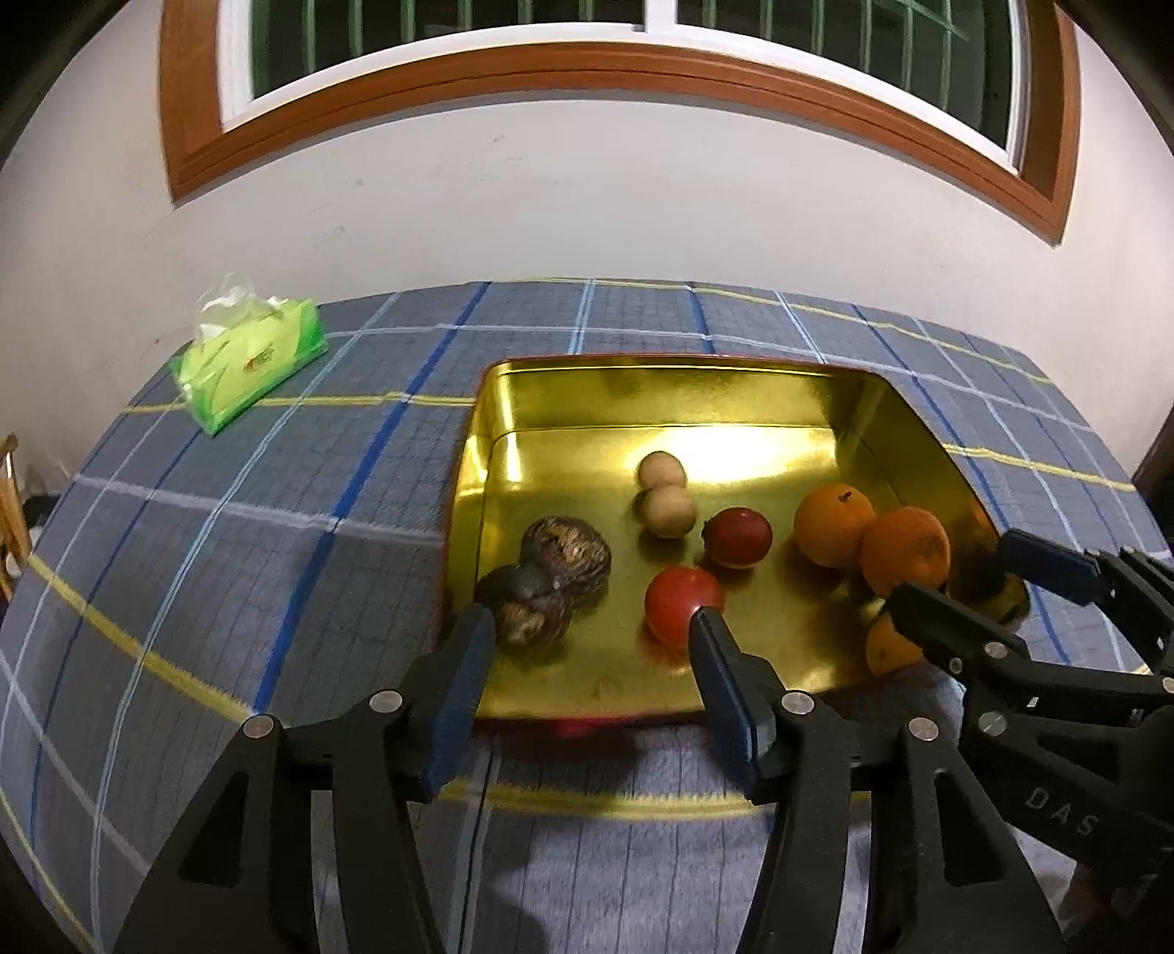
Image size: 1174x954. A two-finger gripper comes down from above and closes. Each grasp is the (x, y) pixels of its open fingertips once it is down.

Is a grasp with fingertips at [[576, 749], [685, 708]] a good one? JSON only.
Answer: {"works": false, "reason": "finger_hits_object"}

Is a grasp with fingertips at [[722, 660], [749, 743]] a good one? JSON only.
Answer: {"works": false, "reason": "misses"}

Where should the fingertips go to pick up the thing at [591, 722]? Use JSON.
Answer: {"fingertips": [[616, 695], [632, 768]]}

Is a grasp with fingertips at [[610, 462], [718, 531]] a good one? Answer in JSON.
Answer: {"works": false, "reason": "blocked"}

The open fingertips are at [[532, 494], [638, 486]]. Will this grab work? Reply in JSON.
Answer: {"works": false, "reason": "finger_hits_object"}

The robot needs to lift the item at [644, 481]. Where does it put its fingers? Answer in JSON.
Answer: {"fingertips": [[616, 502], [709, 502]]}

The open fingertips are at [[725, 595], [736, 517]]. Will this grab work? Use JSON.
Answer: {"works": true}

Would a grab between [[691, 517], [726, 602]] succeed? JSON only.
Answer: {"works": false, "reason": "blocked"}

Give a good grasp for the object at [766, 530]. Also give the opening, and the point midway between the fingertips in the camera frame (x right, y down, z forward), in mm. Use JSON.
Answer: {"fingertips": [[728, 619], [740, 501]], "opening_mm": 67, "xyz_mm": [65, 26, 194]}

